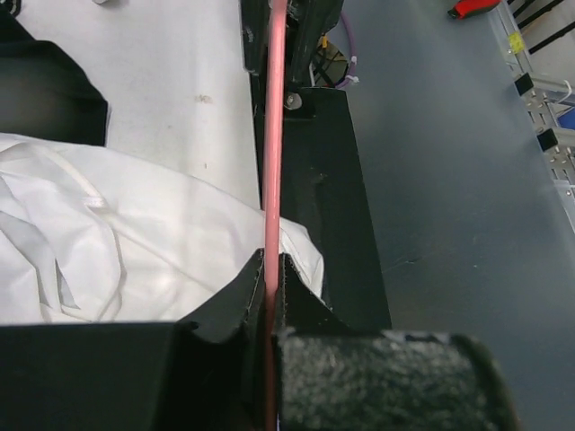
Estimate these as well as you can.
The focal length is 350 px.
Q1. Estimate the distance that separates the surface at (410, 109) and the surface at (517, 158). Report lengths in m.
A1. 0.207 metres

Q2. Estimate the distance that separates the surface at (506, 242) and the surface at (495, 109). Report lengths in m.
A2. 0.248 metres

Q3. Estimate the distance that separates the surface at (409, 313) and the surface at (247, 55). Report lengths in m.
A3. 0.325 metres

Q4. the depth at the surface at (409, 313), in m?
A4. 0.392 metres

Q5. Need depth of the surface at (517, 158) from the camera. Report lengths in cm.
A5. 56.3 centimetres

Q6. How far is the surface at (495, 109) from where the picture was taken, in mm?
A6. 591 millimetres

